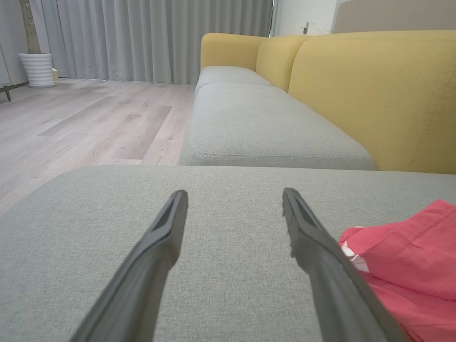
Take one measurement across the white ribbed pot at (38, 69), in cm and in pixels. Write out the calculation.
Real size ~ 28.4 cm
Edges: (25, 71), (51, 68)
Size in the image = sqrt((51 - 25)**2 + (71 - 68)**2) = 26 px
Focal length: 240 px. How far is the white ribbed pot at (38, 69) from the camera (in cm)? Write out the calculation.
Distance = focal length * real size / size in the image = 240 * 28.4 / 26 = 262.2 cm
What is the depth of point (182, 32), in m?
3.318
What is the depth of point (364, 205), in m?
0.367
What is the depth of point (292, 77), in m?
1.534
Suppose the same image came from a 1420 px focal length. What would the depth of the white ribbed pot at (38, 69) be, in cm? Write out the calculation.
Distance = focal length * real size / size in the image = 1420 * 28.4 / 26 = 1551.1 cm
